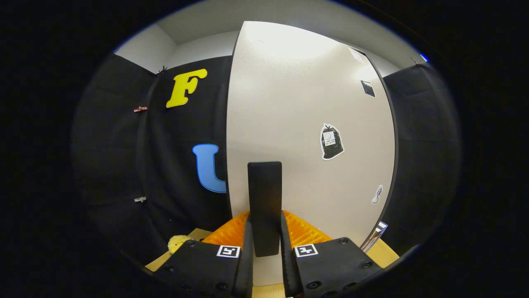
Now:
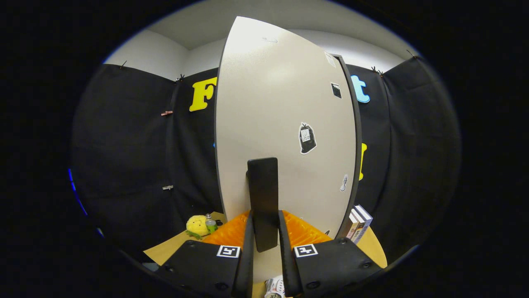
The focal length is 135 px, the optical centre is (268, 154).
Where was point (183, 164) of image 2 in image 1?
[156, 171]
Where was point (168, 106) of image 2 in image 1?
[143, 102]
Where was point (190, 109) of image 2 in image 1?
[167, 105]
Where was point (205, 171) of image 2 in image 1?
[181, 180]
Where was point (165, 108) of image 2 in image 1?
[139, 103]
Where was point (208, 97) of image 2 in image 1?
[190, 91]
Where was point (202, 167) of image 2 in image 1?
[177, 175]
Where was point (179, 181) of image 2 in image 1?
[153, 192]
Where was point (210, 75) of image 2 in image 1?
[195, 67]
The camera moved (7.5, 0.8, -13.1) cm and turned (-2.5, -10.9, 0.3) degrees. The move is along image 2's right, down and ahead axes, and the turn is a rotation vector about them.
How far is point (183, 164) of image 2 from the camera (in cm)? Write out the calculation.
Same point in image 1: (156, 171)
Lens distortion: too large to triangulate
Estimated depth ~ 87.9 cm
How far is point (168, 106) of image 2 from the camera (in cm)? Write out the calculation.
Same point in image 1: (143, 102)
Lens distortion: too large to triangulate
Estimated depth ~ 85.9 cm
